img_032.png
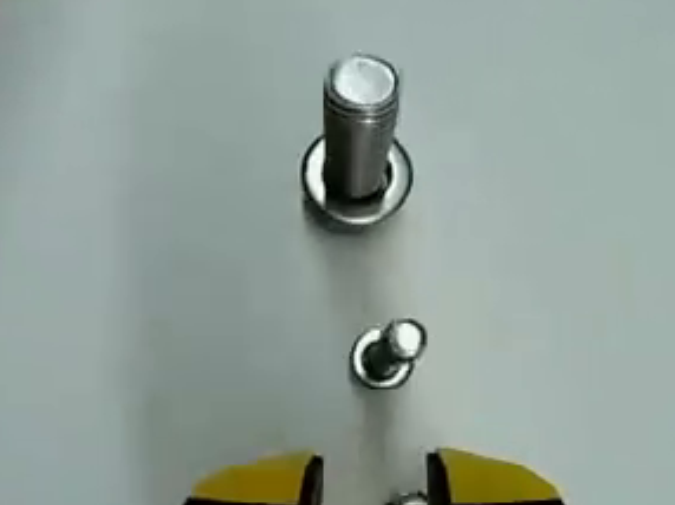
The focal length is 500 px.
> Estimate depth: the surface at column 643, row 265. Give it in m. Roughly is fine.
0.17
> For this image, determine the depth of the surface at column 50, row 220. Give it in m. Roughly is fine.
0.18
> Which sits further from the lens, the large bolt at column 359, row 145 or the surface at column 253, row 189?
surface at column 253, row 189
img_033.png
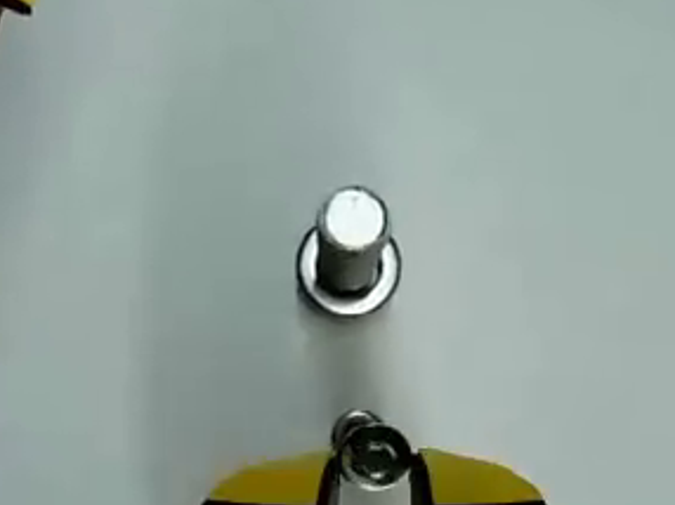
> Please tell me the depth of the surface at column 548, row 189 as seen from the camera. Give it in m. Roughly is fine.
0.20
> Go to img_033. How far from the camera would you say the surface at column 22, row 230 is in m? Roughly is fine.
0.19
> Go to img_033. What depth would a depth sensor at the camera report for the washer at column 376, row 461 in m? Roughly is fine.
0.12
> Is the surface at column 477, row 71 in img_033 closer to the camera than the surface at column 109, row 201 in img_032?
no
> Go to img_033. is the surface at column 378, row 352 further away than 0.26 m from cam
no
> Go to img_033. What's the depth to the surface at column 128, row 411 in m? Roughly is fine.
0.17
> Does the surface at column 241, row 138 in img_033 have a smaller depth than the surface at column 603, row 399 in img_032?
no
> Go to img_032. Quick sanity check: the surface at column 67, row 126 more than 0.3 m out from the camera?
no
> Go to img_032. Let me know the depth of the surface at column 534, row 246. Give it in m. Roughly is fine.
0.18
